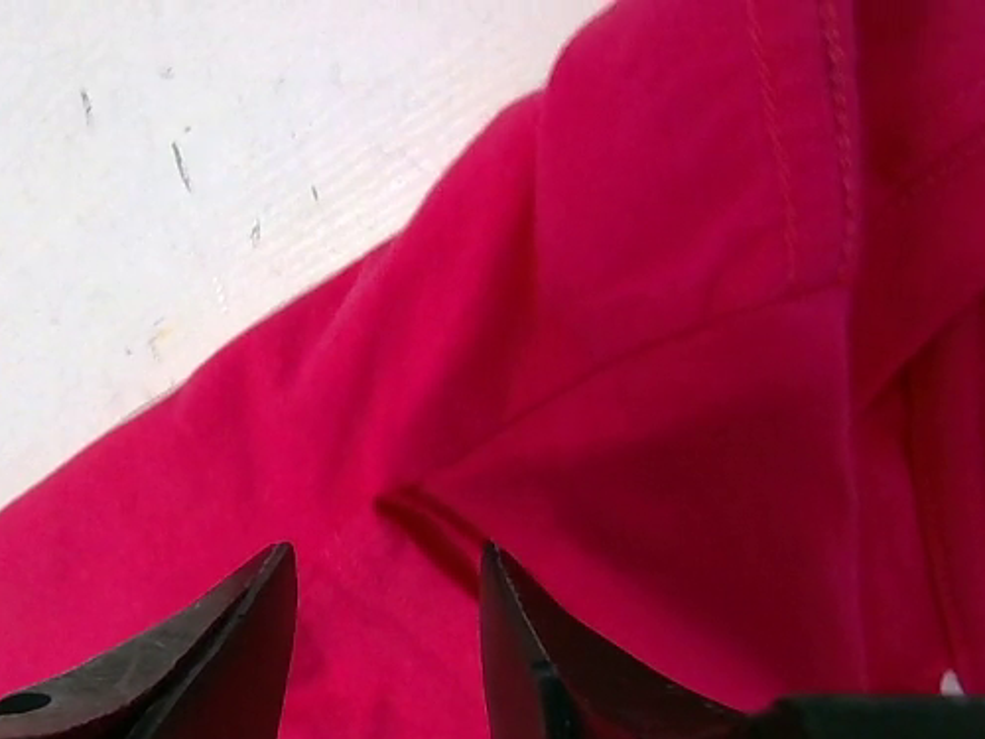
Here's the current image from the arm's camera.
forward fingertip travel left to the red cloth at (686, 345): 12 mm
the red cloth at (686, 345) offset left or right of the gripper: right 49 mm
